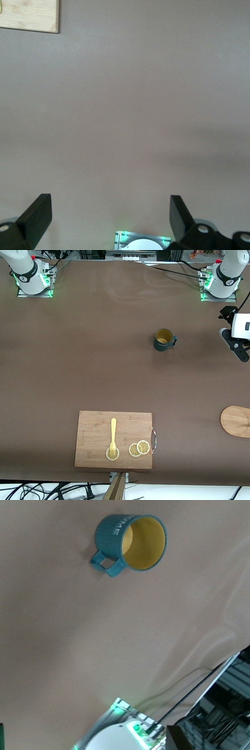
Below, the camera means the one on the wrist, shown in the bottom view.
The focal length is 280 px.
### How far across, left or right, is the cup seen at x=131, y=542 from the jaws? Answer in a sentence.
Measured left/right from the fingertips, the cup seen at x=131, y=542 sits 5.7 cm right.

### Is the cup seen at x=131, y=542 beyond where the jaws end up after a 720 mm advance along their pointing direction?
No

